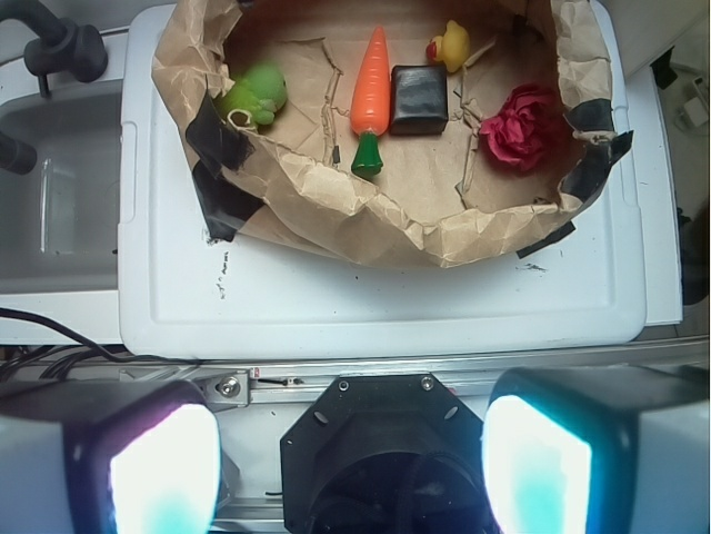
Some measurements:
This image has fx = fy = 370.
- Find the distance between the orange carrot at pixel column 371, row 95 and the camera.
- I'd say 27.0cm.
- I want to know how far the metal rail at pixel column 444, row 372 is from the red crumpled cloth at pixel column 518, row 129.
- Roughly 18.7cm in a straight line.
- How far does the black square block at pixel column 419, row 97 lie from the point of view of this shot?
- It's about 27.2cm away.
